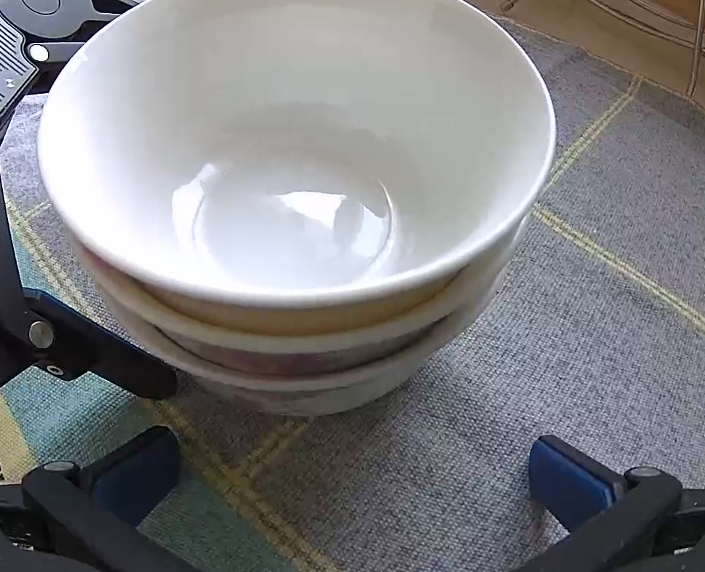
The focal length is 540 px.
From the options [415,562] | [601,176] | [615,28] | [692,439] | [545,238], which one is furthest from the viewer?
[615,28]

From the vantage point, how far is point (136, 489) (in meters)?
0.11

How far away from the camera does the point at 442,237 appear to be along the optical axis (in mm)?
135

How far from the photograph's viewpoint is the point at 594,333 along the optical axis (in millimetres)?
178

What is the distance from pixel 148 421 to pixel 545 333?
133mm

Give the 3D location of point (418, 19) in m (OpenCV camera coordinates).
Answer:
(0.017, -0.069, 0.128)

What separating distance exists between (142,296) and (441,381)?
103mm

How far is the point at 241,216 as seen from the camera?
13.7 centimetres

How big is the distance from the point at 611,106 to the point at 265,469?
25.9 centimetres

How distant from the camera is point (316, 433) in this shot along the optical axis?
154mm

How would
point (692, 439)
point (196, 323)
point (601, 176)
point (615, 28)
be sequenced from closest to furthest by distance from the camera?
point (196, 323), point (692, 439), point (601, 176), point (615, 28)

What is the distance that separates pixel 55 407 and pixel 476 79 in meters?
0.16

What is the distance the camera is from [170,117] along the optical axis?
12.8cm

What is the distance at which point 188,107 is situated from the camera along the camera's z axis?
0.429 ft

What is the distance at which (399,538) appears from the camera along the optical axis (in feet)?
0.45

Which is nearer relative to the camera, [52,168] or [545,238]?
[52,168]

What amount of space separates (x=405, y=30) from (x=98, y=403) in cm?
14.3

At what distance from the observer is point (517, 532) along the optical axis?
13.5 centimetres

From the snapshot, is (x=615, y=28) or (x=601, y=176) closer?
(x=601, y=176)

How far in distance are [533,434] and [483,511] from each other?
2.8 centimetres

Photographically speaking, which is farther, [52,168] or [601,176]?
[601,176]

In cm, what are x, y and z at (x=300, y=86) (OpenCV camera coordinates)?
(-1.4, -5.5, 14.1)

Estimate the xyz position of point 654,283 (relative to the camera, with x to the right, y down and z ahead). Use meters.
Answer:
(0.119, -0.002, 0.191)
